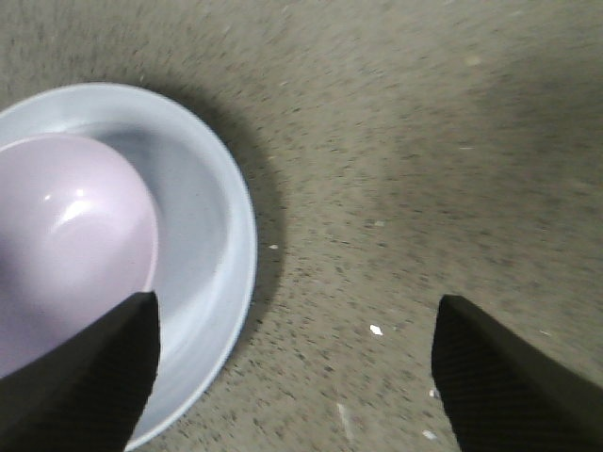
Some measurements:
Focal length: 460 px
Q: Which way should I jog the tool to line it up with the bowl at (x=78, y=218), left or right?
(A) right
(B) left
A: B
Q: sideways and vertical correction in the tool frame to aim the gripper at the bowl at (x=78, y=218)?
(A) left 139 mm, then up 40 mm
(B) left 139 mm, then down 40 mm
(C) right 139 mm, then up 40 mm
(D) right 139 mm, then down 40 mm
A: B
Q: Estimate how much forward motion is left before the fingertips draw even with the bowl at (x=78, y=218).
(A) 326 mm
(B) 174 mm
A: B
